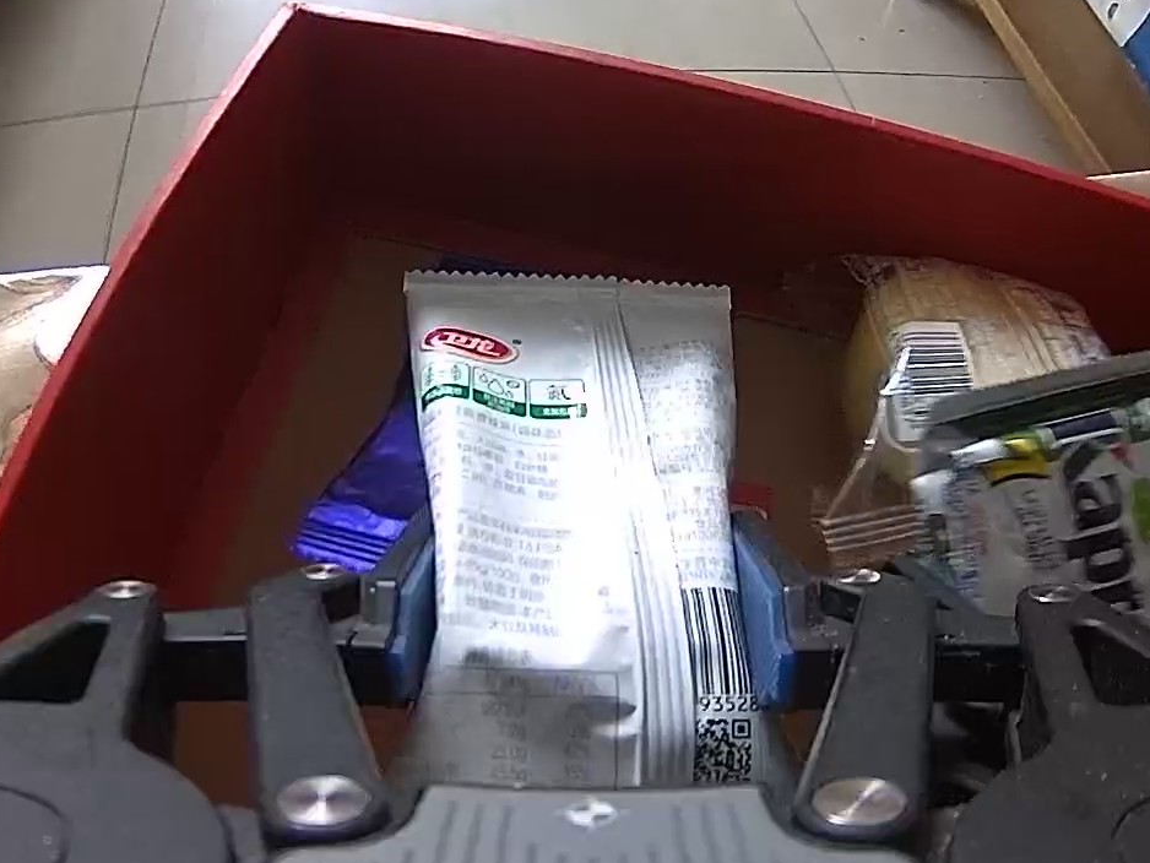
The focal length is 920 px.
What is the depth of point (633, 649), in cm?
12.8
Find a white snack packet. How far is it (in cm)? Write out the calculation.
Location: (568, 484)
Endpoints: (434, 531), (730, 529)
Apparent size = sqrt((730 - 434)**2 + (531 - 529)**2) = 296 px
Physical size ~ 4.7 cm
Depth = focal length * physical size / apparent size = 920 * 4.7 / 296 = 14.6 cm
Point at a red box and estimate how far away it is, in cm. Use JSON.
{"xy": [189, 251], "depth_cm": 17.2}
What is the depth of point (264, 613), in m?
0.092
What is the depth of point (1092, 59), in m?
0.629
